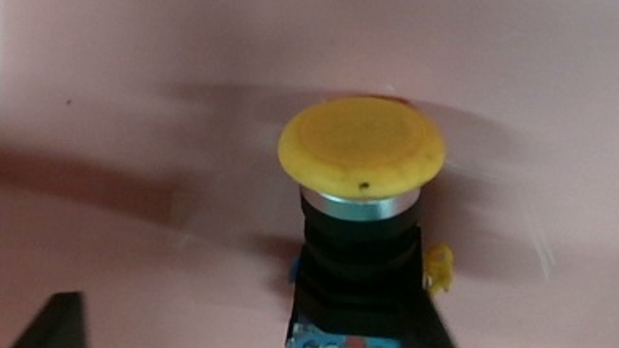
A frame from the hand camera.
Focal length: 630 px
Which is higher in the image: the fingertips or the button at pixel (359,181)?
the button at pixel (359,181)
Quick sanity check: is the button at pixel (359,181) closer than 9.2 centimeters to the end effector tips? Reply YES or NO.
YES
